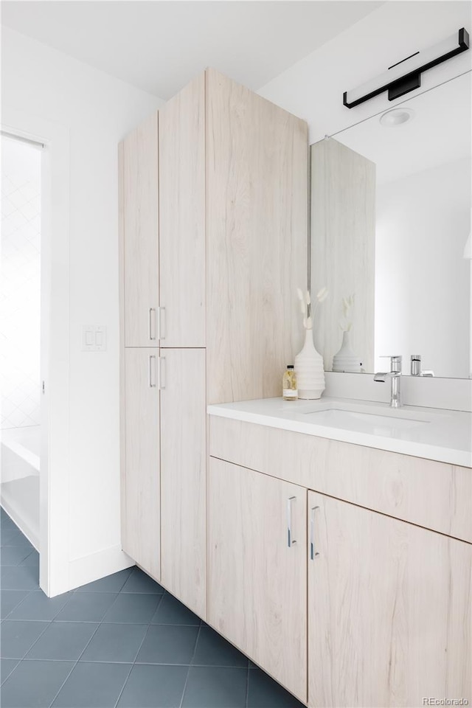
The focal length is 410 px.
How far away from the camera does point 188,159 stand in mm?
1631

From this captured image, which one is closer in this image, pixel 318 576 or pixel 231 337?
pixel 318 576

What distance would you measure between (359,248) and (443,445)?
109cm

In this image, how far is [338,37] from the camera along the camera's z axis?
1811 millimetres

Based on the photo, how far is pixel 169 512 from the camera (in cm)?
175

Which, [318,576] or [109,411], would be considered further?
[109,411]

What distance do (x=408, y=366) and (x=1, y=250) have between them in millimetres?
3141

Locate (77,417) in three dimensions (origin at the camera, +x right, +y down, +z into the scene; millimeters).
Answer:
(-760, 305, 1979)

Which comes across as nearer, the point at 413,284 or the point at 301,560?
the point at 301,560

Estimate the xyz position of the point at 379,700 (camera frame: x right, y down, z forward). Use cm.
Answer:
(35, 85, 101)

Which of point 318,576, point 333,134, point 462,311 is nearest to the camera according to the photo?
point 318,576

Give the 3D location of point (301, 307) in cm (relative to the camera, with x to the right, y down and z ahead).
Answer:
(30, -21, 189)

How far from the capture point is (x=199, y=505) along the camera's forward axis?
158cm

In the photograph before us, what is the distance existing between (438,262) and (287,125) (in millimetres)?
915

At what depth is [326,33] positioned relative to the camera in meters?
1.80

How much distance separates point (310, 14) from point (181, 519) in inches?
84.2

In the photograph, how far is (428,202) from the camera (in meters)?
1.54

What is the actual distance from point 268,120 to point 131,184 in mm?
718

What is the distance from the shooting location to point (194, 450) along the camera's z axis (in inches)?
63.4

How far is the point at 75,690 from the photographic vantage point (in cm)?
136

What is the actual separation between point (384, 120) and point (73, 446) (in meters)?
1.97

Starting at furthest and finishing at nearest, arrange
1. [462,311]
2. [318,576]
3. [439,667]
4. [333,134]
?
1. [333,134]
2. [462,311]
3. [318,576]
4. [439,667]

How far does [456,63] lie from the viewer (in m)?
1.44
